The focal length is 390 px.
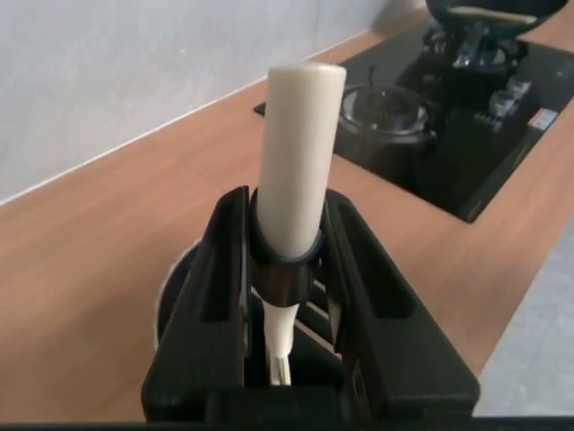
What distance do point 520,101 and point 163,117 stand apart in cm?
65.2

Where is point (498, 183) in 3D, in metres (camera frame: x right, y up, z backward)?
(0.297, 0.045, -0.573)

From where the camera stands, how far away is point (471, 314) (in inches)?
17.66

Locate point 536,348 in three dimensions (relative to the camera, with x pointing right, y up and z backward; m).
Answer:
(0.810, -0.436, -1.320)

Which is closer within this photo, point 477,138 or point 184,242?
point 184,242

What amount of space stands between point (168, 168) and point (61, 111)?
180 millimetres

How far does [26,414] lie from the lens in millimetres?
324

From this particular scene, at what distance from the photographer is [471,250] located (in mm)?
511

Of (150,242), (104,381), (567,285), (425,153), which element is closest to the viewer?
(104,381)

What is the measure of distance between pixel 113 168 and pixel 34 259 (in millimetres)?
192

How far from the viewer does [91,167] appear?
59.1 centimetres

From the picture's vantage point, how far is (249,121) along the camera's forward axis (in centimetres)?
73.1

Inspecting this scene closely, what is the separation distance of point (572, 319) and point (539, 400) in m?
0.36

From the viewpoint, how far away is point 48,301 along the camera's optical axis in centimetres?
41.5

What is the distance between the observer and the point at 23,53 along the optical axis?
1.586 ft

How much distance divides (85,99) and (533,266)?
667mm

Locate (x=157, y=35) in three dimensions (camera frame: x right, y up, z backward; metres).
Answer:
(-0.215, 0.298, -0.627)

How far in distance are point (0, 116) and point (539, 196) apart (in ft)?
2.47

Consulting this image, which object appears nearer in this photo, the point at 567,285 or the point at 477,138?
the point at 477,138

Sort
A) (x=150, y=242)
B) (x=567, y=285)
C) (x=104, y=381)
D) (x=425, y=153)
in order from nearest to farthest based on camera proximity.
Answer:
(x=104, y=381) < (x=150, y=242) < (x=425, y=153) < (x=567, y=285)

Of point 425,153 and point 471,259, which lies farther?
point 425,153

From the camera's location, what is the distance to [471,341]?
42.3 centimetres

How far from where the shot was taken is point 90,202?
1.757 ft
